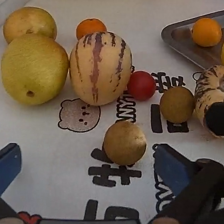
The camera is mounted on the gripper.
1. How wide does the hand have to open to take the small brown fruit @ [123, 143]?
1.1 inches
